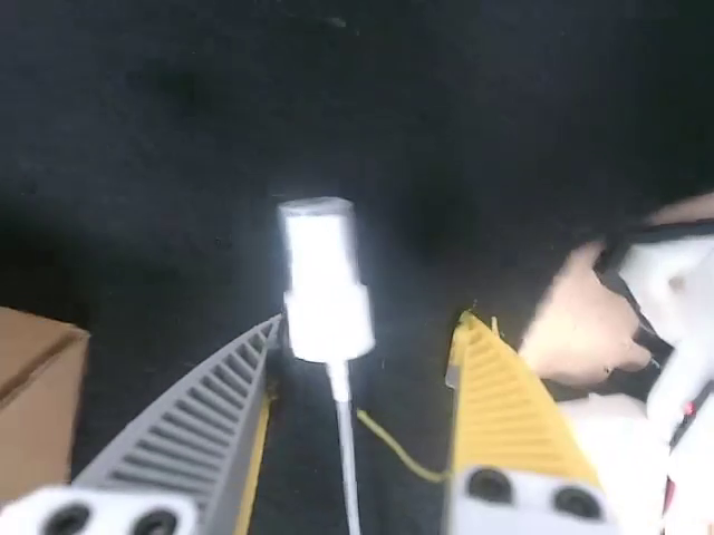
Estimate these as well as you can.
depth to the spot at (74, 280)	0.160 metres
depth to the spot at (251, 216)	0.154 metres
depth to the spot at (667, 418)	0.143 metres
